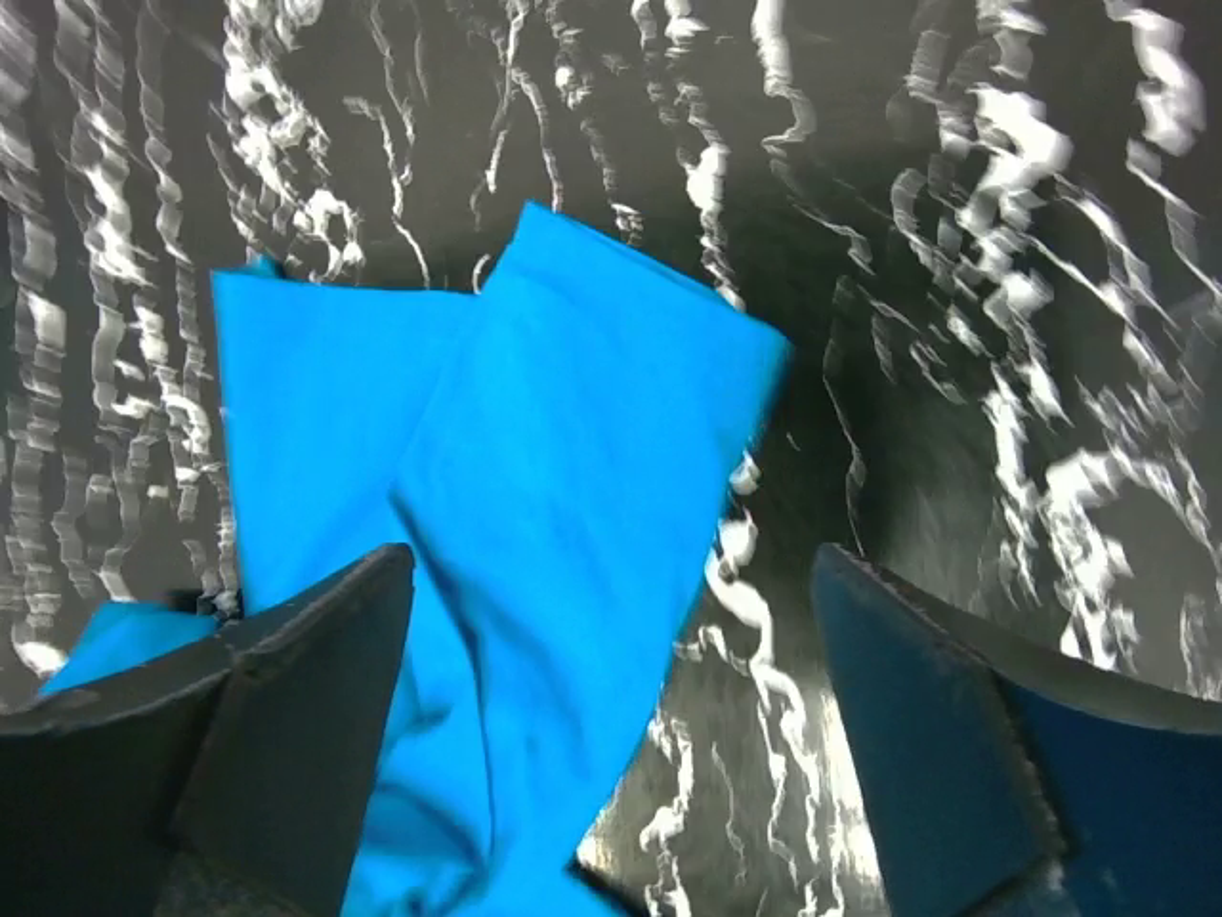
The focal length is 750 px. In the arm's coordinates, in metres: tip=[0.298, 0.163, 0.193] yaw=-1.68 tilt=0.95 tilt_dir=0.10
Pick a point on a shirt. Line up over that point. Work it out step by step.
Shirt: pixel (516, 478)
Spot straight below the gripper: (731, 531)
Offset right in the image ≈ -0.095 m
Offset up in the image ≈ 0.025 m
Image right, in the arm's axes = (cos(yaw), sin(yaw)) = (cos(-1.68), sin(-1.68)) = (-0.109, -0.994)
Image up, in the arm's axes = (-sin(yaw), cos(yaw)) = (0.994, -0.109)
Move = offset right * image right + offset up * image up = -0.095 * (-0.109, -0.994) + 0.025 * (0.994, -0.109) = (0.035, 0.092) m
New position = tip + move = (0.298, 0.163) + (0.035, 0.092) = (0.333, 0.255) m
Distance to move = sqrt(0.035^2 + 0.092^2) = 0.098 m
Lined up before the move (within 0.02 m)? 0.098 >= 0.02, so no
